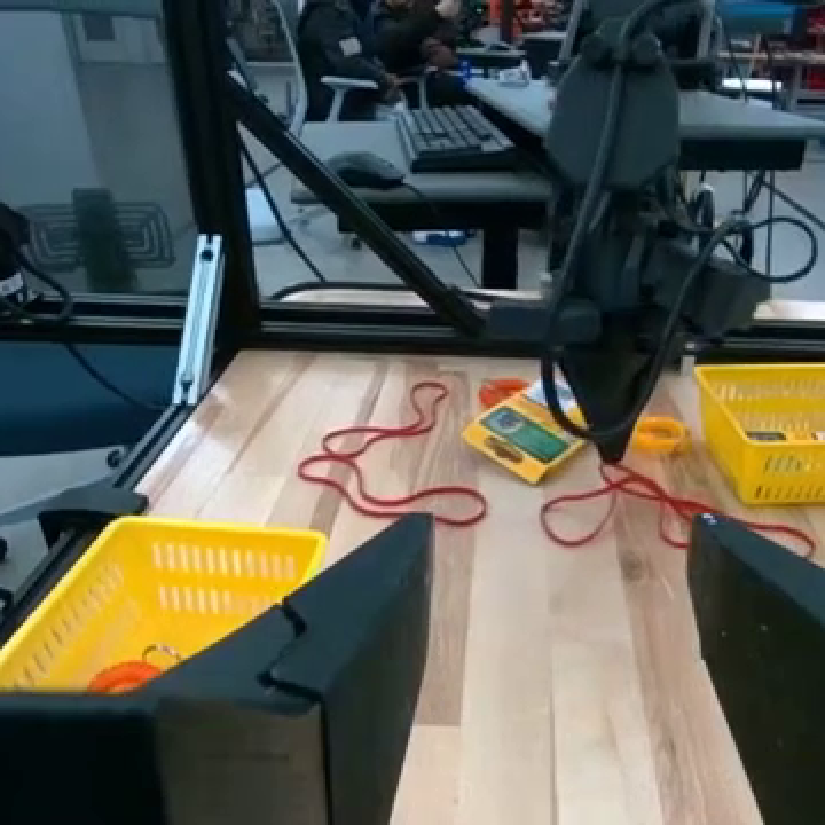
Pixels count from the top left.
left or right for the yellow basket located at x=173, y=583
Easy: left.

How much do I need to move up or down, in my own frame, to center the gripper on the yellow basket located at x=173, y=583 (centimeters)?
Target offset 16.2cm down.

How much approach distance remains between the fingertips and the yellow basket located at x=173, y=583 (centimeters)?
It's 23.4cm.

